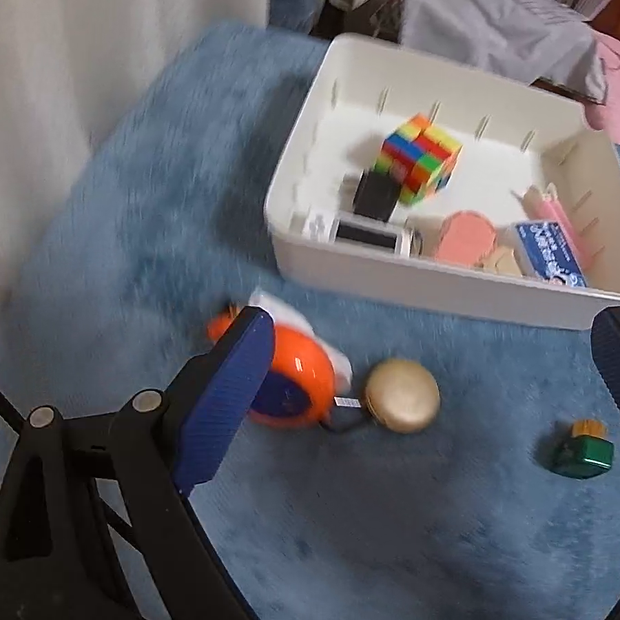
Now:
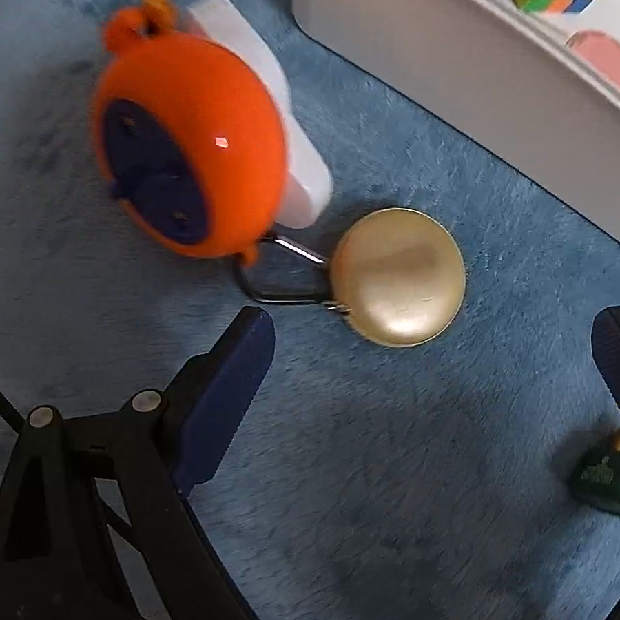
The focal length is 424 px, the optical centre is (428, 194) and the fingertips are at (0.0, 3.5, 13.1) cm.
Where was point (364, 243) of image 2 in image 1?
[379, 386]
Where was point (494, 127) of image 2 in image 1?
[419, 300]
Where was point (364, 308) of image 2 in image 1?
[393, 416]
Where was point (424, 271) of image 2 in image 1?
[413, 388]
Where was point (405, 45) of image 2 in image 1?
[355, 280]
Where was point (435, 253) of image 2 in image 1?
[417, 377]
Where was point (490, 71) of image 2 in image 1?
[404, 281]
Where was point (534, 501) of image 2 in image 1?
[536, 486]
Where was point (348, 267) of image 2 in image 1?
[376, 400]
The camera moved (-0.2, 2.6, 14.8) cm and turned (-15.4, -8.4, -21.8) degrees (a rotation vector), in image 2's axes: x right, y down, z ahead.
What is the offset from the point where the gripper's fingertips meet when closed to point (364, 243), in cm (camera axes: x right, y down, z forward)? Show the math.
Match in image 1: (379, 386)
Lens distortion: too large to triangulate
Depth ≈ 15.3 cm
Right of the camera = (x - centre x) * depth / focal length = (364 - 428) * 15.3 / 424 = -2.3 cm
Down from the camera = (y - centre y) * depth / focal length = (243 - 194) * 15.3 / 424 = 1.8 cm
From the fingertips = (right, down, depth) - fingertips = (-2.3, 1.8, 15.3) - (0.0, 3.5, 13.1) = (-2.3, -1.7, 2.2) cm
Would closing now pinch that exact spot? no
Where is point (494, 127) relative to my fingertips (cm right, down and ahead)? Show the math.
Match in image 1: (419, 300)
Lens distortion: too large to triangulate
Depth ≈ 18.5 cm
Right of the camera = (x - centre x) * depth / focal length = (494 - 428) * 18.5 / 424 = 2.9 cm
Down from the camera = (y - centre y) * depth / focal length = (127 - 194) * 18.5 / 424 = -2.9 cm
From the fingertips = (right, down, depth) - fingertips = (2.9, -2.9, 18.5) - (0.0, 3.5, 13.1) = (2.9, -6.4, 5.4) cm
Would closing now pinch that exact spot? no
